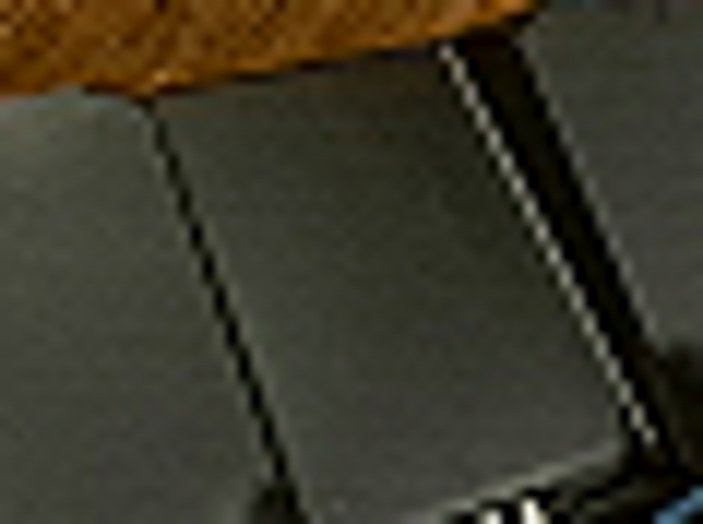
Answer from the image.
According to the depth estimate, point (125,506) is 16.3 in from the camera.
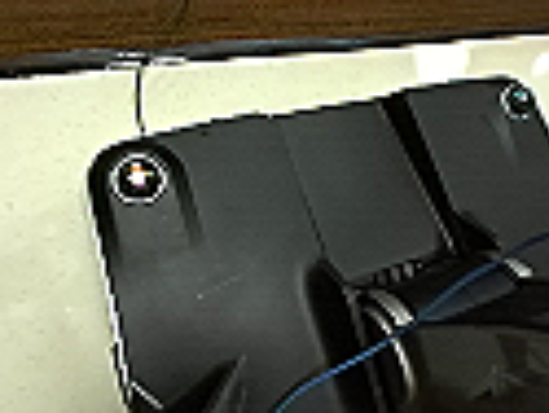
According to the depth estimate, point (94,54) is 28.3 in from the camera.
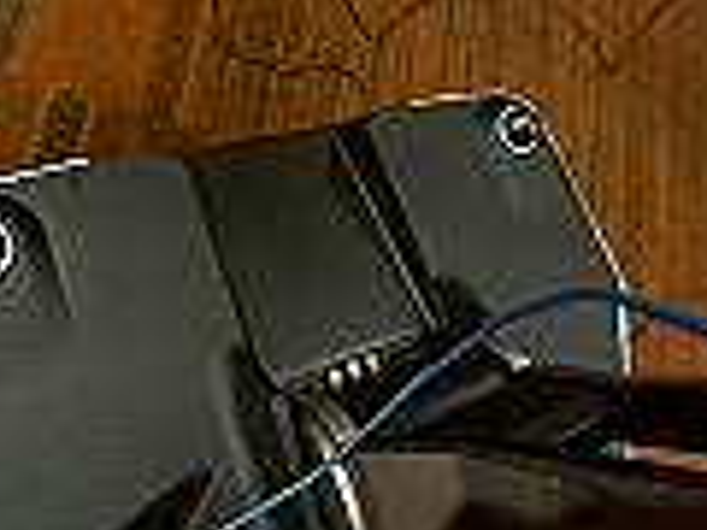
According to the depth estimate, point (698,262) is 46.4 in from the camera.
